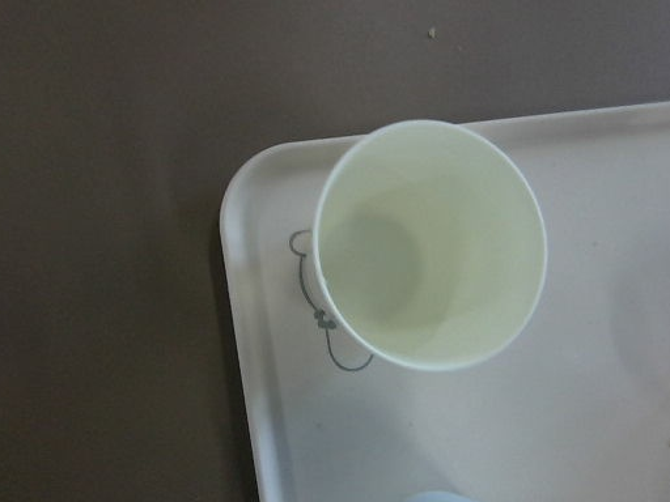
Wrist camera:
The depth of the point at x=34, y=366 is 24.3 centimeters.
The depth of the point at x=508, y=463 is 27.4 centimeters.
The depth of the point at x=148, y=430 is 24.9 centimeters.
The depth of the point at x=522, y=492 is 27.4 centimeters.
The depth of the point at x=215, y=467 is 25.2 centimeters.
